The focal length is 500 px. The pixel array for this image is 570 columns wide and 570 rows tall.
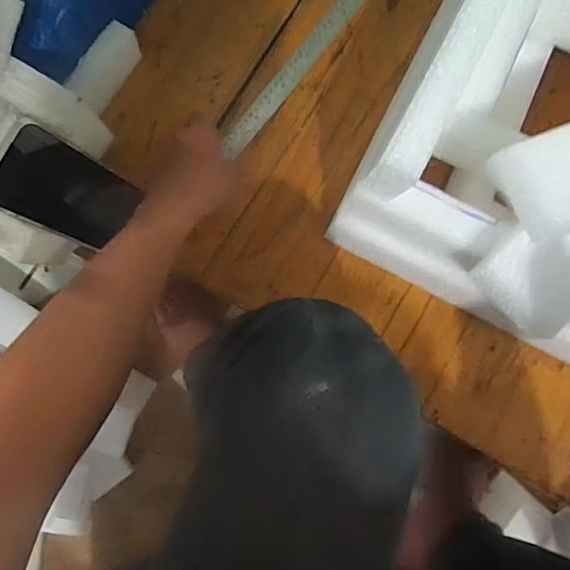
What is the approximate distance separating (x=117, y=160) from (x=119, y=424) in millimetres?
426

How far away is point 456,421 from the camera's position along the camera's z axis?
1.858ft

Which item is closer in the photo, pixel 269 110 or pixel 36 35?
pixel 36 35

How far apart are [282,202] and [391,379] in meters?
0.32

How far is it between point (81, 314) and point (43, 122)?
0.18 m

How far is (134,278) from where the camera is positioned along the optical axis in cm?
36.4

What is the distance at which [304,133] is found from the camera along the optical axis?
588mm

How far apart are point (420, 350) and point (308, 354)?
30.5 centimetres

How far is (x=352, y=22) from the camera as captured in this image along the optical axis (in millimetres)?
601

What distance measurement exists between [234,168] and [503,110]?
0.30 m

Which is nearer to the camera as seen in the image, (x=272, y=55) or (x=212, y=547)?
(x=212, y=547)

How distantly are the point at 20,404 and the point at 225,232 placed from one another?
1.038 feet

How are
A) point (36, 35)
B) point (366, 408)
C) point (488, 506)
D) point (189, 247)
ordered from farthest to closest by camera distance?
point (488, 506) > point (189, 247) > point (36, 35) > point (366, 408)

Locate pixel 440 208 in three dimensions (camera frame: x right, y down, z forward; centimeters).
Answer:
(13.5, -6.8, 44.4)

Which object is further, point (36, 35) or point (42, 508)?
point (36, 35)

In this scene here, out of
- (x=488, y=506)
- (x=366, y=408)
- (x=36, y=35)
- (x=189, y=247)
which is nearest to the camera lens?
(x=366, y=408)

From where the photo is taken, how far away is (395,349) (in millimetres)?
576

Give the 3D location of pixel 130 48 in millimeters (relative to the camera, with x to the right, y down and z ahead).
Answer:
(-180, -276, 543)

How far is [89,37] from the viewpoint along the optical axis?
507 millimetres

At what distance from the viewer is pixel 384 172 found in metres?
0.39

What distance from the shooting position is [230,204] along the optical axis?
56.9 centimetres

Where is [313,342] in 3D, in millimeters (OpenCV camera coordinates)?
(16, 33, 304)

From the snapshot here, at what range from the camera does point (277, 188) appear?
0.58 m
